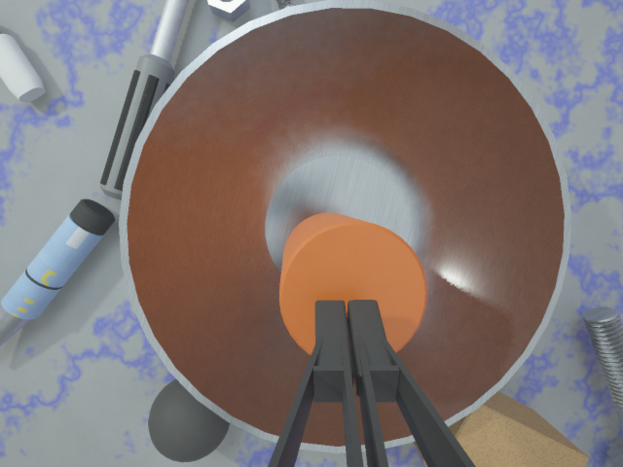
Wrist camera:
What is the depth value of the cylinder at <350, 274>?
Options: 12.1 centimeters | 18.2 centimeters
12.1 centimeters
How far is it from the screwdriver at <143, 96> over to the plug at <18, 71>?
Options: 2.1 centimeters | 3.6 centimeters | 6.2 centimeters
6.2 centimeters
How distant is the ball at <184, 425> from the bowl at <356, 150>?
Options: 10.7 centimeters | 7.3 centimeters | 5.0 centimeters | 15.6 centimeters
15.6 centimeters
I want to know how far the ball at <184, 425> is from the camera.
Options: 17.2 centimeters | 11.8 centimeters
17.2 centimeters
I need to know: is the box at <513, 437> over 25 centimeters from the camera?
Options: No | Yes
No
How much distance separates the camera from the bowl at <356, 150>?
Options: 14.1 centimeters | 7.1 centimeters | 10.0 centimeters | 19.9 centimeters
19.9 centimeters
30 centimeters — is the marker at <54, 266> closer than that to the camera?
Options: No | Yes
Yes
